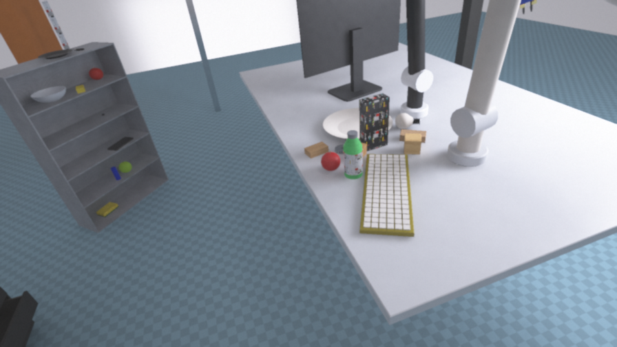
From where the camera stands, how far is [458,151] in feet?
3.425

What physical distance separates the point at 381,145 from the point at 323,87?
64.8 centimetres

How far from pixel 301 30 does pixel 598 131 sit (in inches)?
42.89

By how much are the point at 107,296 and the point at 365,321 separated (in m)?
1.252

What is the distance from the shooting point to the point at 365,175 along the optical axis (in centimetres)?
102.3

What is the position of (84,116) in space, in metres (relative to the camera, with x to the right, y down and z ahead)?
(-1.352, -0.343, 2.057)

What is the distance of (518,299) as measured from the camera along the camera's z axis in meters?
1.451

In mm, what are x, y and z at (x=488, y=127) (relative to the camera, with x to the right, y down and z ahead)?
(522, -135, 988)

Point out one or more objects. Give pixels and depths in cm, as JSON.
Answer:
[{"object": "box", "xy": [374, 121], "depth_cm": 110.9}, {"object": "block", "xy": [316, 149], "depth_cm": 116.0}, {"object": "bulb", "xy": [405, 120], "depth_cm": 123.0}, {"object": "monitor", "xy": [347, 38], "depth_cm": 146.2}]

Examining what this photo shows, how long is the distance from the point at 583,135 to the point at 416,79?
1.850 feet

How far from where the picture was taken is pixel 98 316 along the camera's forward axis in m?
1.582

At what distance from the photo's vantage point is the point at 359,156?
99.9cm

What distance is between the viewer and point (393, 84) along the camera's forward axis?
1.642 m

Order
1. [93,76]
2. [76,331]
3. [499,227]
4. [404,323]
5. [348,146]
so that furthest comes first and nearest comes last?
1. [93,76]
2. [76,331]
3. [404,323]
4. [348,146]
5. [499,227]

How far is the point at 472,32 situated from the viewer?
250.2 centimetres

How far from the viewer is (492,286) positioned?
1517 millimetres

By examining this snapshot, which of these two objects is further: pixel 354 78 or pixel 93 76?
pixel 93 76

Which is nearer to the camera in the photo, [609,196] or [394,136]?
[609,196]
